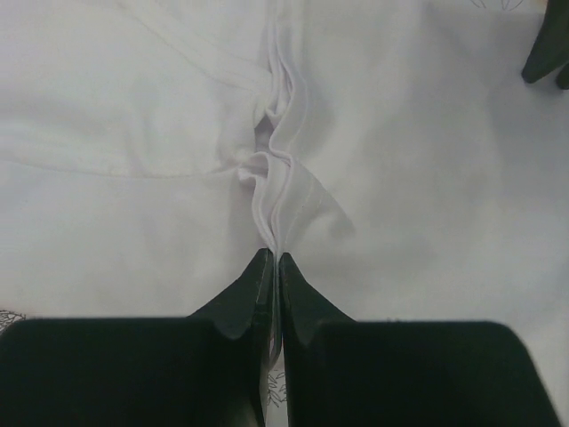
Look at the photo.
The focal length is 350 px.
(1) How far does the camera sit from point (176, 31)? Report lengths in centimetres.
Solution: 20.5 centimeters.
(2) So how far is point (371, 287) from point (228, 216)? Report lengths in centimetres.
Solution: 8.1 centimeters.
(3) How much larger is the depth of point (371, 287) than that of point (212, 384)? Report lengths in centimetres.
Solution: 14.1 centimeters.
